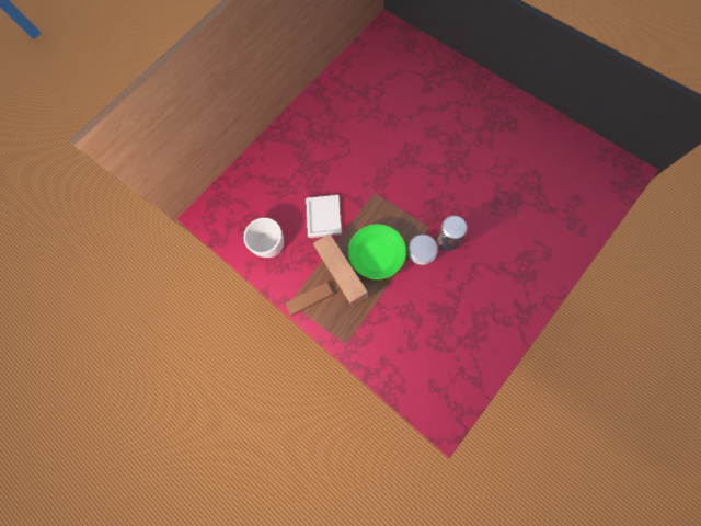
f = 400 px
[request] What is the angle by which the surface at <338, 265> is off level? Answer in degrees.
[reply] 0
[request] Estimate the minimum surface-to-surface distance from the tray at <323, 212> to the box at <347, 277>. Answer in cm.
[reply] 2
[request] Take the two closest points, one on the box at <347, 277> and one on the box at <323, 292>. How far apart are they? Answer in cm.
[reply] 2
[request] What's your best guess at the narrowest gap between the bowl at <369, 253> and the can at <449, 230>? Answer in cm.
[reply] 10
